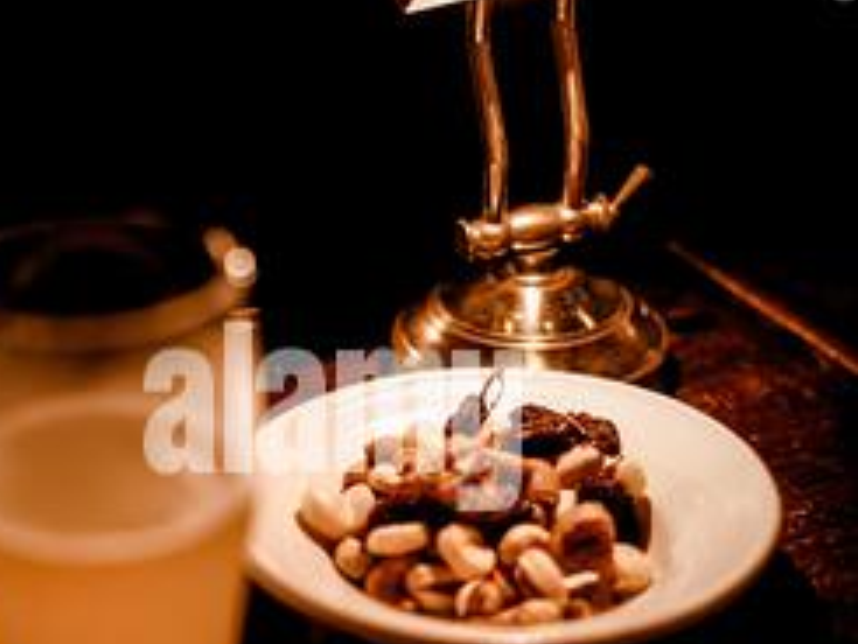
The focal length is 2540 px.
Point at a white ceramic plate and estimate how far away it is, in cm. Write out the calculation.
Location: (649, 432)
Edges: (257, 502), (775, 516)
Size in pixels = sqrt((775 - 257)^2 + (516 - 502)^2) = 518 px
Actual size ≈ 15.9 cm
Distance from the camera = focal length * actual size / size in pixels = 2540 * 15.9 / 518 = 78.0 cm
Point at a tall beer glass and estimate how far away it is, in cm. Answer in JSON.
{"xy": [103, 551], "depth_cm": 61.6}
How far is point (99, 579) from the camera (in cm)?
61.7
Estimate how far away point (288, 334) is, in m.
0.952
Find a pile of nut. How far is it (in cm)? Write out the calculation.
Location: (492, 516)
Edges: (302, 516), (649, 516)
Size in pixels = 649 - 302 = 347 px
Actual size ≈ 10.5 cm
Distance from the camera = focal length * actual size / size in pixels = 2540 * 10.5 / 347 = 76.9 cm
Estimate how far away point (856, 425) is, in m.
0.873
